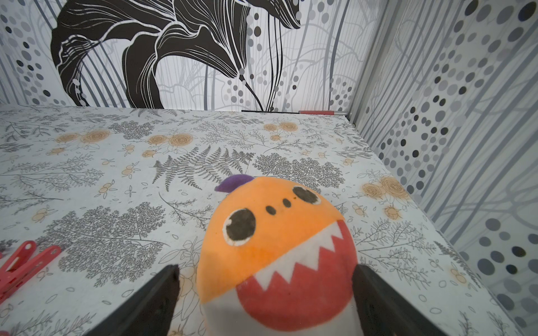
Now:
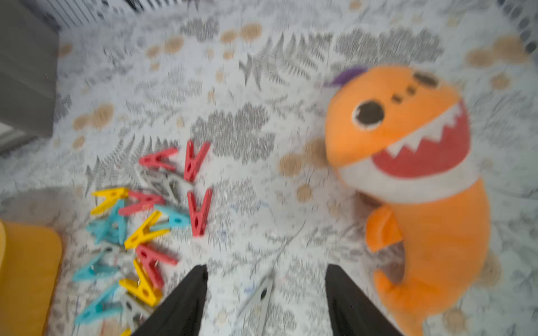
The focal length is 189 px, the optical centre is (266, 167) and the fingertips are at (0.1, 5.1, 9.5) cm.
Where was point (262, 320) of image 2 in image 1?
out of view
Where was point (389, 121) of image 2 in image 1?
[259, 236]
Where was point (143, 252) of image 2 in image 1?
out of view
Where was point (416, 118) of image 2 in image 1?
[289, 236]
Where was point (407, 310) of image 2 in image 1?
out of view
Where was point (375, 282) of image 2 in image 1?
out of view
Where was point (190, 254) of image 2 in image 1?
out of view
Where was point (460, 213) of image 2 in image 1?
out of view
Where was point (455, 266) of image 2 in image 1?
out of view
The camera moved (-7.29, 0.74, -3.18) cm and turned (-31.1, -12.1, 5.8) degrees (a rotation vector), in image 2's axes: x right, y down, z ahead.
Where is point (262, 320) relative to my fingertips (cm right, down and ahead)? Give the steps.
Match in image 1: out of view, so can't triangulate
Depth ≈ 19.7 cm
Right of the camera ≈ -0.4 cm
Down from the camera ≈ 14.9 cm
Offset = (right, down, depth) - fingertips = (-0.4, 14.9, 19.7) - (0.1, 5.1, 9.5) = (-0.5, 9.8, 10.2) cm
Between the fingers? no
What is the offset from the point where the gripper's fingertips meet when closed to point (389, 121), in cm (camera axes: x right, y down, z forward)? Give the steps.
Match in image 1: (259, 236)
Lens distortion: small
Without the rotation = (259, 236) rotated by (31.1, 12.1, -5.8) degrees = (301, 128)
Parallax in x = 301 - 389 = -88 px
Pixels from centre = 301 - 266 = 35 px
Depth = (focal length · move right - pixels from centre · move ahead) / parallax = (189 · (-7.29) - 35 · (-3.18)) / (-88) = (-1377.81 - (-111.3)) / (-88) = -1266.51 / (-88) = 14.4 cm
Right of the camera ≈ 9.4 cm
Down from the camera ≈ -3.3 cm
Offset = (right, down, depth) - fingertips = (9.4, -3.3, 14.4) - (0.1, 5.1, 9.5) = (9.3, -8.4, 4.9) cm
Between the fingers? no
